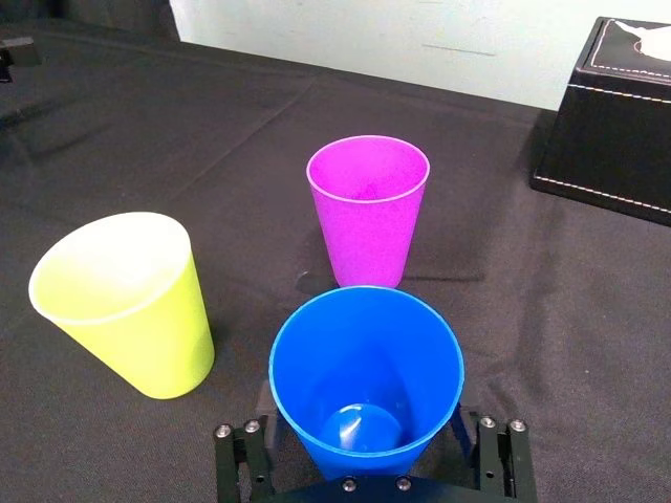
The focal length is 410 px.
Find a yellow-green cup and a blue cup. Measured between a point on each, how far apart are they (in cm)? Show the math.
Yellow-green cup: at (115, 283), depth ~ 20.1 cm
Blue cup: at (367, 362), depth ~ 18.2 cm
Gap in the image plane ~ 12.6 cm
Depth gap = 20.1 - 18.2 = 1.9 cm
Straight-line distance = sqrt(gap in the image plane**2 + depth gap**2) = sqrt(12.6**2 + 1.9**2) = 12.7 cm
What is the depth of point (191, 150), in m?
0.390
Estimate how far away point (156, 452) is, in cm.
19.7
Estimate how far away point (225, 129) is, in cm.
41.6
